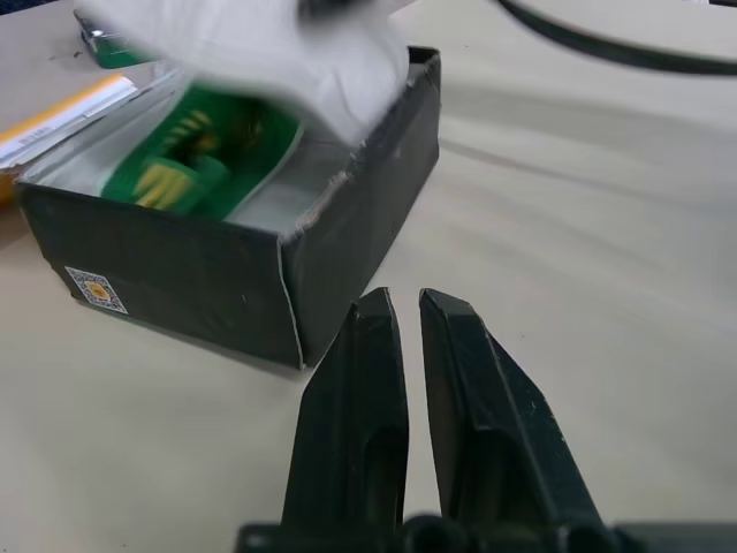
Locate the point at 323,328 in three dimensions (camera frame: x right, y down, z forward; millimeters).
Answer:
(-17, 20, 181)

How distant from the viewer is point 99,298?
0.659ft

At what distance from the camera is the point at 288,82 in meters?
0.161

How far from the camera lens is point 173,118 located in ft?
0.686

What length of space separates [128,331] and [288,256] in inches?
4.29

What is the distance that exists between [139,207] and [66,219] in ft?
0.131

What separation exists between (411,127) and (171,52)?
12.0cm

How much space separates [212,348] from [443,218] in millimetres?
144

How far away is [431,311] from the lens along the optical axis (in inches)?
3.28

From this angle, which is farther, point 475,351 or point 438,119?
point 438,119

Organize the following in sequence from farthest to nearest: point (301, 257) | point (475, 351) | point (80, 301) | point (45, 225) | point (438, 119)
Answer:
point (438, 119), point (80, 301), point (45, 225), point (301, 257), point (475, 351)

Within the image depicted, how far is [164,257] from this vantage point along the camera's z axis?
0.166 m

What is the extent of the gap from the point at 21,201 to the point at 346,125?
0.134 metres

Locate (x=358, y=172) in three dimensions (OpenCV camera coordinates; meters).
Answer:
(-0.003, -0.042, 0.179)

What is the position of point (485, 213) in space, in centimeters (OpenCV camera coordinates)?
(6.9, -3.8, 26.4)

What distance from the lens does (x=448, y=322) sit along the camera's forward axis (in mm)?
76

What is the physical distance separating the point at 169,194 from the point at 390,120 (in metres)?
0.103

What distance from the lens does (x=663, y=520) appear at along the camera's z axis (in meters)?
0.158

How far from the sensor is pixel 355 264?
0.198 metres

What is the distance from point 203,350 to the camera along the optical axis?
19.8 centimetres

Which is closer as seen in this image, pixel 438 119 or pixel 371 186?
pixel 371 186

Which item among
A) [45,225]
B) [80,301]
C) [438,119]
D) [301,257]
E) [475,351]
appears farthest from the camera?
[438,119]

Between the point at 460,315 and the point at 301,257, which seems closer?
the point at 460,315
